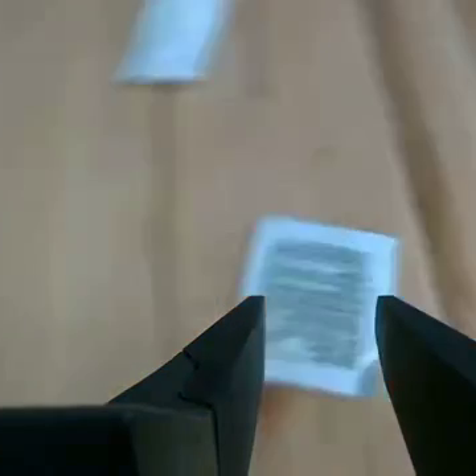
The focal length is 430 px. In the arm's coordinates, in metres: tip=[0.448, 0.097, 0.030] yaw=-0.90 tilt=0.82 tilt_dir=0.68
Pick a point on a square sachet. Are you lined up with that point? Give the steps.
Square sachet: at (316, 304)
Going straight down, the gripper lands at: (317, 342)
Error right in the picture: about 0.000 m
Error up in the picture: about 0.013 m
Picture right, in the arm's axes = (cos(yaw), sin(yaw)) = (cos(-0.90), sin(-0.90)) = (0.622, -0.783)
Picture up, in the arm's axes = (-sin(yaw), cos(yaw)) = (0.783, 0.622)
Move = error right * picture right + error up * picture up = 0.000 * (0.622, -0.783) + 0.013 * (0.783, 0.622) = (0.010, 0.008) m
Target = tip + move = (0.448, 0.097) + (0.010, 0.008) = (0.458, 0.105) m
Distance to move = sqrt(0.010^2 + 0.008^2) = 0.013 m
Lined up (within 0.02 m)? 0.013 < 0.02, so yes
